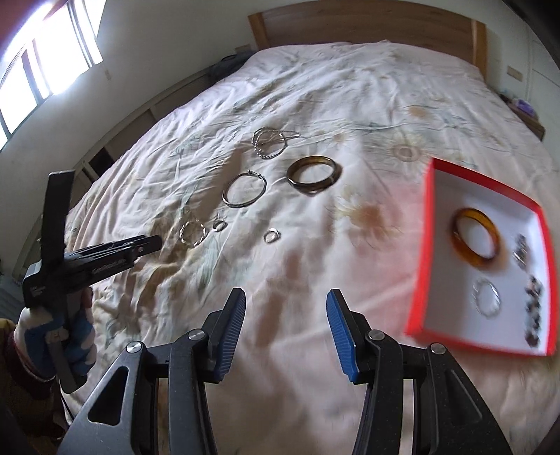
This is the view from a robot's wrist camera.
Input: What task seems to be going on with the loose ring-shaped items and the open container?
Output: Collecting jewelry-like items into a container
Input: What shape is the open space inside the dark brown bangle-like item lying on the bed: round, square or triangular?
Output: Round
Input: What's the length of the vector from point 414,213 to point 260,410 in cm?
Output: 26.3cm
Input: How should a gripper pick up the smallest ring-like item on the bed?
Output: Close the fingertips gently on its edges, taking care not to pinch up the fabric underneath.
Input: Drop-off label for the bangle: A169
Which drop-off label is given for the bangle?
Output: The bangle's drop-off label is A169.
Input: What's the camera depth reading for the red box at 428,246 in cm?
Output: 15.6cm
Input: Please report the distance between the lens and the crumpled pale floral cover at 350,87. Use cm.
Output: 48.8cm
